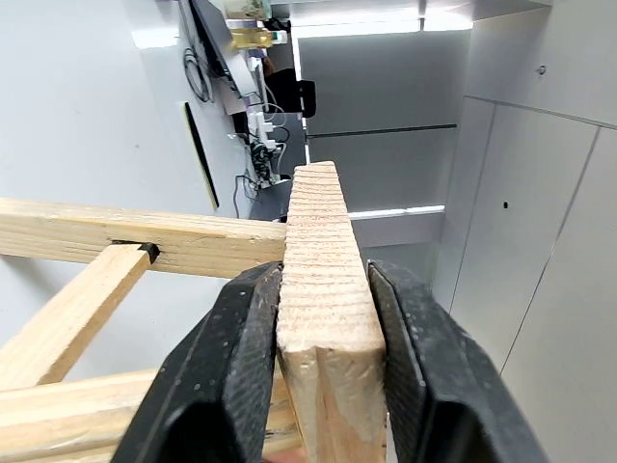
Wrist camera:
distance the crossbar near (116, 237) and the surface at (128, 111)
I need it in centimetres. 29.0
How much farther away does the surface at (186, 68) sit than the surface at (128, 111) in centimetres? 20.5
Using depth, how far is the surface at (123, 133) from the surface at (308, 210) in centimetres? 34.2
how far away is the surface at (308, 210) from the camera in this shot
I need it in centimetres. 13.4
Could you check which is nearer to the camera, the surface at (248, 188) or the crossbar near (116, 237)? crossbar near (116, 237)
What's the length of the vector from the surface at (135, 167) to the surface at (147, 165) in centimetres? 3.2
